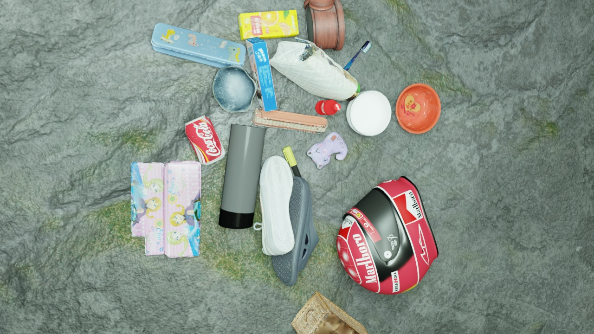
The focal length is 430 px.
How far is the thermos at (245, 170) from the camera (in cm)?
101.0
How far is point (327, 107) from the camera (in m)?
1.004
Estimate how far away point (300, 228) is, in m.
1.022
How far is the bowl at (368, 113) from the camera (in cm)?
107.8
